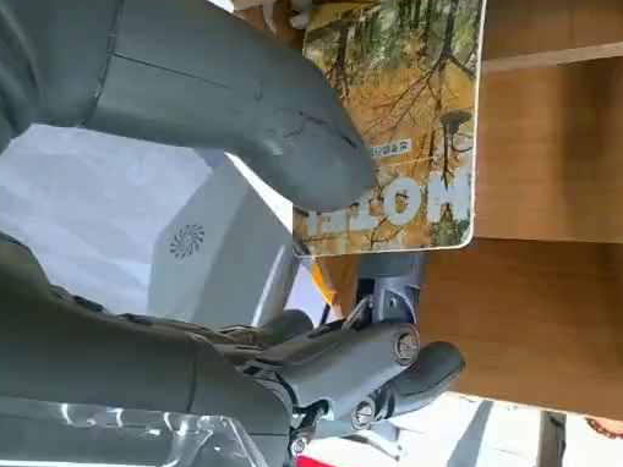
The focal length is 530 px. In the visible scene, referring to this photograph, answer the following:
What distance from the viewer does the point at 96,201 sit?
263.3cm

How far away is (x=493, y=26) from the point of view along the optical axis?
0.112m

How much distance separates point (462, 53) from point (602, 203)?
91mm

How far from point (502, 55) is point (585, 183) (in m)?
0.078

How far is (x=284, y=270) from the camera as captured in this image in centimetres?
144.2

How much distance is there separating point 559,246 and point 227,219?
109.0 cm

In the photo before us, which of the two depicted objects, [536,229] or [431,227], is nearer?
[431,227]

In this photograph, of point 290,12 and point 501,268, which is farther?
point 501,268

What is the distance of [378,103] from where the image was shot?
119mm

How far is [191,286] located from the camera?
1.174 meters

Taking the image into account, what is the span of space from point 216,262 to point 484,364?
3.449 feet

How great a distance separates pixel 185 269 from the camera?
1214 mm

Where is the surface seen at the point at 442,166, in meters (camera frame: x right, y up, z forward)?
(0.027, 0.014, 0.108)

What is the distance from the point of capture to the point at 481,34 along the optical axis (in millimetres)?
108

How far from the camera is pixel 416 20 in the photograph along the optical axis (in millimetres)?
118

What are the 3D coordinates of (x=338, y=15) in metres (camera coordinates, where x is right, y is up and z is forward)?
(0.007, 0.054, 0.129)

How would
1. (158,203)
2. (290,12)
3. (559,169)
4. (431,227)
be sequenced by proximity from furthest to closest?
(158,203), (559,169), (290,12), (431,227)

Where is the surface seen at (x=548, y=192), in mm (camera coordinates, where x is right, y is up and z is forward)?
(81, 14, 173)

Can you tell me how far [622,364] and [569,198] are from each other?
5.5 centimetres

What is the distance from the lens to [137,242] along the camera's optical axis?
2876mm

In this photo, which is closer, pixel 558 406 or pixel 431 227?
pixel 431 227

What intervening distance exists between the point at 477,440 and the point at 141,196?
2.519m

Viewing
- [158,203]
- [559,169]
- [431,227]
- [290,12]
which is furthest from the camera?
[158,203]
